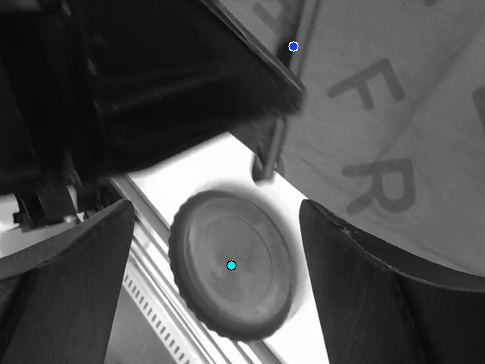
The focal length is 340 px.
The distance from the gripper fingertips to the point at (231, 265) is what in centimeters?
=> That's about 26.7 centimeters.
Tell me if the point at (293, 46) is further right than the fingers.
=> yes
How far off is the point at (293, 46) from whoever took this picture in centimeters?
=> Close to 12.4 centimeters.
